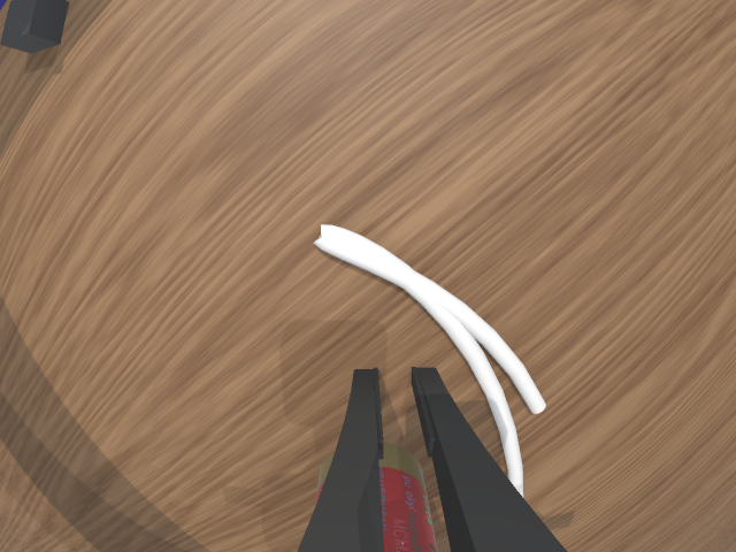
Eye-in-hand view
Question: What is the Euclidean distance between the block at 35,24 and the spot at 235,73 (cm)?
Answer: Looks like 9.0cm.

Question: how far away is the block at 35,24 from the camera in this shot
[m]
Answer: Depth: 0.081m.

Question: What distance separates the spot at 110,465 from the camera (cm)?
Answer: Maybe 14.6cm.

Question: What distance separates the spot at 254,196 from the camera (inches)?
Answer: 4.6in from the camera.

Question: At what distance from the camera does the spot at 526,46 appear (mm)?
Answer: The depth is 105mm.

